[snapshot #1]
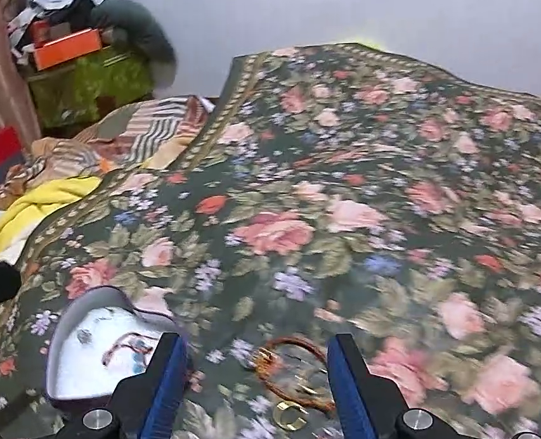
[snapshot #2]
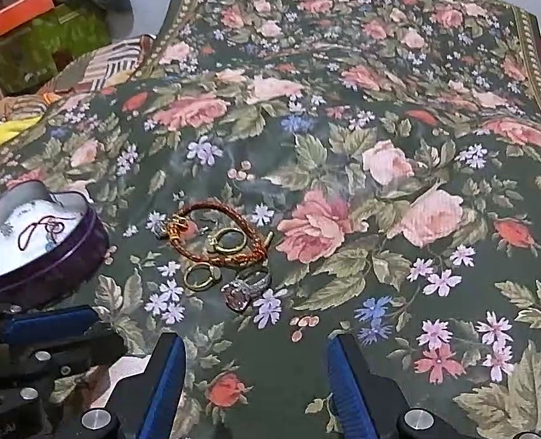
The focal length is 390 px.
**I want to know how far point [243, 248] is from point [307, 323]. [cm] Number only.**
7.9

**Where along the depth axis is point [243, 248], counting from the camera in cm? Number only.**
23.7

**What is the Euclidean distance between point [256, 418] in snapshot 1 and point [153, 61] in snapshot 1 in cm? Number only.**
187.7

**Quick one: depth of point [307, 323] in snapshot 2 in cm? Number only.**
17.1

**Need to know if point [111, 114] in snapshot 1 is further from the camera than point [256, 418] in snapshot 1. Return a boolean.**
true

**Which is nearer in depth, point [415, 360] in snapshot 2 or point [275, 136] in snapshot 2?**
point [415, 360] in snapshot 2

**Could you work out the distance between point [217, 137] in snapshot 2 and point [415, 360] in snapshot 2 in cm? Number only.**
21.3

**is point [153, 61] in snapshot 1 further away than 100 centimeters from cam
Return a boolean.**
true

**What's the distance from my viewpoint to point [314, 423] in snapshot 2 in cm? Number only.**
12.9

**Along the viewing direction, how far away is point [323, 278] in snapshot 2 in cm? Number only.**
19.7

